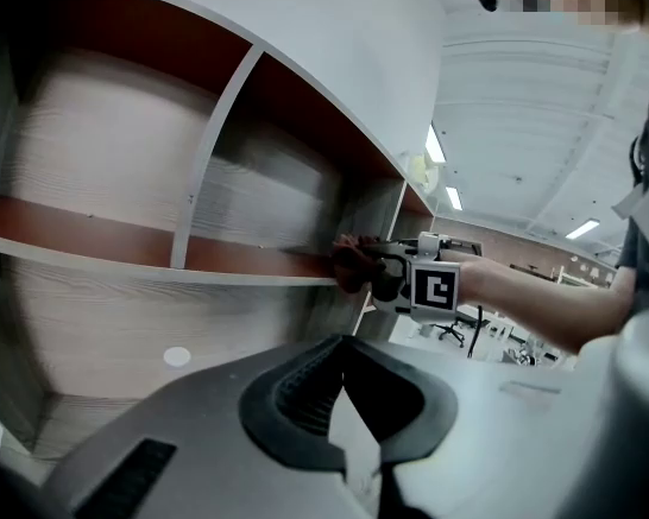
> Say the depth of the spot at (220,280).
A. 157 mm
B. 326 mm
A.
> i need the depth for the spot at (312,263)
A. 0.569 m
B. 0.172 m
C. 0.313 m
C.
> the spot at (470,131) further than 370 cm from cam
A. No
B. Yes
A.
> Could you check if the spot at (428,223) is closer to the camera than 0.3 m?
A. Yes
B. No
B.
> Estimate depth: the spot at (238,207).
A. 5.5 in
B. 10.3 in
B.
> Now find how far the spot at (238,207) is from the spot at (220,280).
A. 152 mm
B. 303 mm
A.
